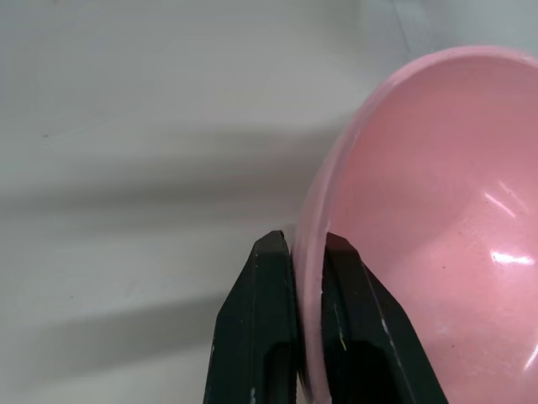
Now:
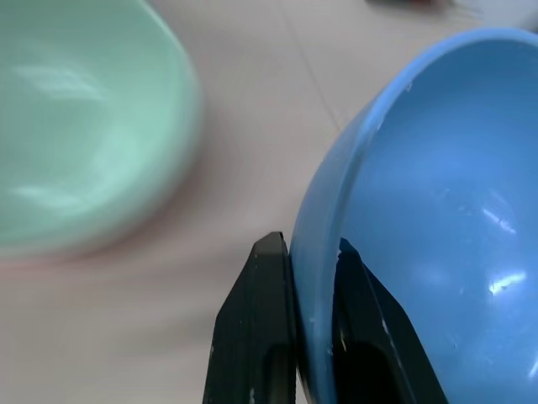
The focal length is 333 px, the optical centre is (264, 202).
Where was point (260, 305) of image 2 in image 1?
on the gripper
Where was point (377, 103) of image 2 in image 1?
moved
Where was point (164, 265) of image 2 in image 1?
out of view
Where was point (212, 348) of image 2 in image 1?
on the gripper
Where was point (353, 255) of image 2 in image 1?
on the gripper
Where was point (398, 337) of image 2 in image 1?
on the gripper
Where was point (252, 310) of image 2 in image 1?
on the gripper
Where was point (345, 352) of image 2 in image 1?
on the gripper
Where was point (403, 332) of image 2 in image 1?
on the gripper
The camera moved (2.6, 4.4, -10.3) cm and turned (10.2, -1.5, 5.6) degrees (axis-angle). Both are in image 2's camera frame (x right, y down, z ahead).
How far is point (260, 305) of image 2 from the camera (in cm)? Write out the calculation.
In image 1: it moves with the camera, so can't triangulate
Depth ≈ 6.3 cm
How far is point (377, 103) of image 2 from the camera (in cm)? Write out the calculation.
In image 1: it moved, so can't triangulate
Depth ≈ 6.3 cm
